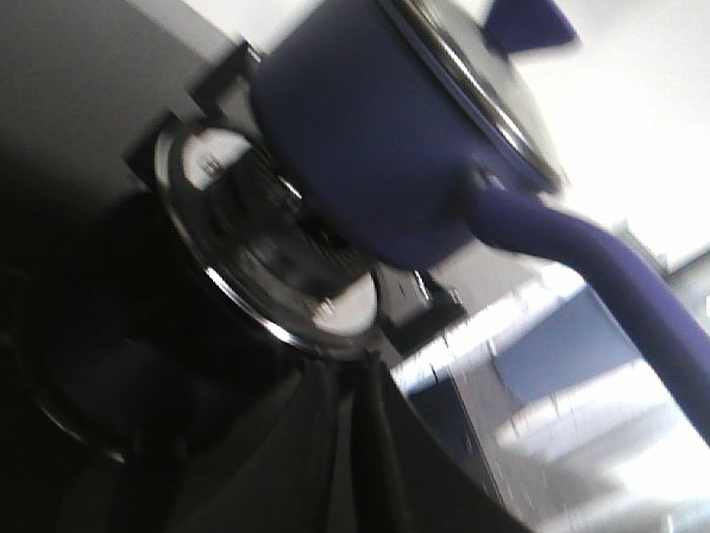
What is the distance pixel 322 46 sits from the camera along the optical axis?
9.74 inches

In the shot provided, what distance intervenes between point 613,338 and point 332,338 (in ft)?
0.815

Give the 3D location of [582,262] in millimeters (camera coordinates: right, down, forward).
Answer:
(73, -1, 191)

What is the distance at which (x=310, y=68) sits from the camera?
0.250 metres

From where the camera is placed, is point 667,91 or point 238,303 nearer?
point 238,303

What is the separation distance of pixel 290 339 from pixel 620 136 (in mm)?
594

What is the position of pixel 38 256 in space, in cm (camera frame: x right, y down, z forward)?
(-11.7, -0.4, 21.8)

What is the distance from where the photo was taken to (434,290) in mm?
333

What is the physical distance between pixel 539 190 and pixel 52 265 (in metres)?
0.194

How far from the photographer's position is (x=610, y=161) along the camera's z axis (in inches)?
29.54

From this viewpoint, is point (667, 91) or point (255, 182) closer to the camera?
point (255, 182)

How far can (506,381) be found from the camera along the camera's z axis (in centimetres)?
49.4

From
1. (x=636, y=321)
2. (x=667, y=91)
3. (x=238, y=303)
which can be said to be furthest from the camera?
(x=667, y=91)

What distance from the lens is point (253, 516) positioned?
0.212 ft

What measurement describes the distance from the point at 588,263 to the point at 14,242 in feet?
0.656

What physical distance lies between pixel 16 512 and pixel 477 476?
0.267m

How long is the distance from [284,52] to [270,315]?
0.404 feet

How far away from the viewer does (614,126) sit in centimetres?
70.6

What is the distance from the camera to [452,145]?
0.770 ft

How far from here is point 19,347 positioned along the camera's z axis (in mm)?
191

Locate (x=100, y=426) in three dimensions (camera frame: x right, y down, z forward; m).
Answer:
(-0.083, 0.052, 0.196)

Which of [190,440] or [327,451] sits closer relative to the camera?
[327,451]

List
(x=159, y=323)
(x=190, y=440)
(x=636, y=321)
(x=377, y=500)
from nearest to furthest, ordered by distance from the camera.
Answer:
1. (x=377, y=500)
2. (x=636, y=321)
3. (x=190, y=440)
4. (x=159, y=323)
